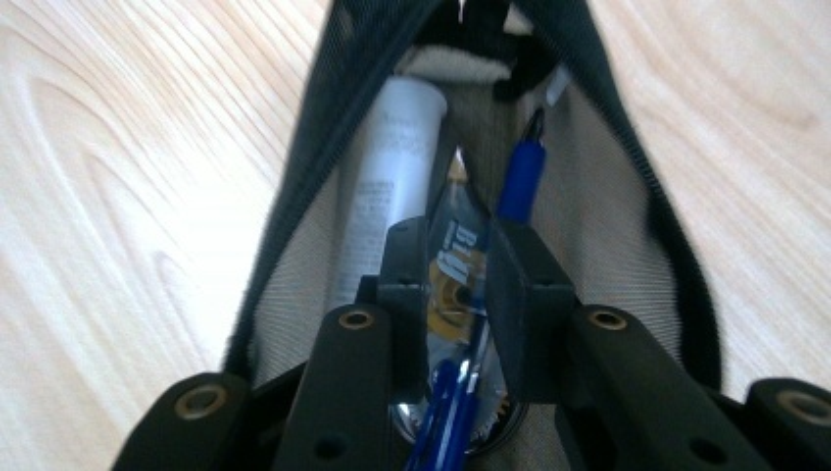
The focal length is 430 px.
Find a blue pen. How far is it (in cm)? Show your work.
Position in the image: (520, 171)
Edges: (510, 160), (542, 169)
Span in pixels = sqrt((542 - 510)^2 + (169 - 160)^2) = 33 px
Physical span: about 1.1 cm
Distance from the camera = focal length * physical span / span in pixels = 430 * 1.1 / 33 = 14.3 cm
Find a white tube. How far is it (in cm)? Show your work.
Position in the image: (387, 185)
Edges: (342, 188), (425, 206)
Span in pixels = sqrt((425 - 342)^2 + (206 - 188)^2) = 85 px
Physical span: about 2.8 cm
Distance from the camera = focal length * physical span / span in pixels = 430 * 2.8 / 85 = 14.2 cm
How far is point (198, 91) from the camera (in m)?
0.167
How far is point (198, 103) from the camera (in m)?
0.167
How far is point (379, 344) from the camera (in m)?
0.067
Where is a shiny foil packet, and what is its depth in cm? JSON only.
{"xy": [451, 265], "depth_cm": 12.6}
